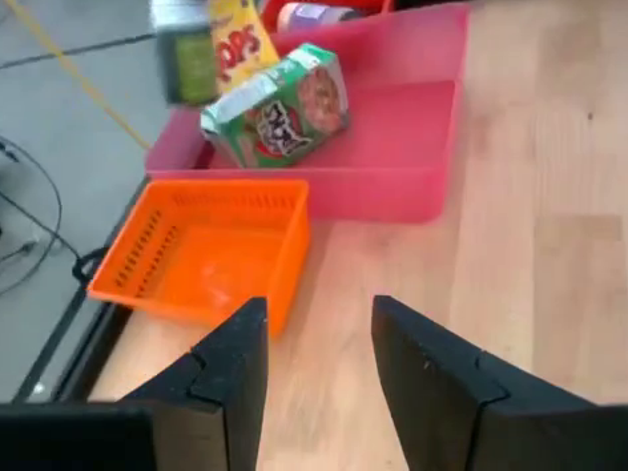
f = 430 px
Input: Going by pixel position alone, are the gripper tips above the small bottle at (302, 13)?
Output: No.
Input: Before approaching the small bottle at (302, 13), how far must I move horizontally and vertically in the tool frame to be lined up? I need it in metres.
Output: Go 0.016 metres right and 0.124 metres up.
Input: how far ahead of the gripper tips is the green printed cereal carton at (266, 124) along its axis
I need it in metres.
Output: 0.277 metres forward.
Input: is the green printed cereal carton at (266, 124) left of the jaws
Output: yes
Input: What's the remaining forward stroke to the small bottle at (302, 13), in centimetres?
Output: That'd be 42.8 centimetres.
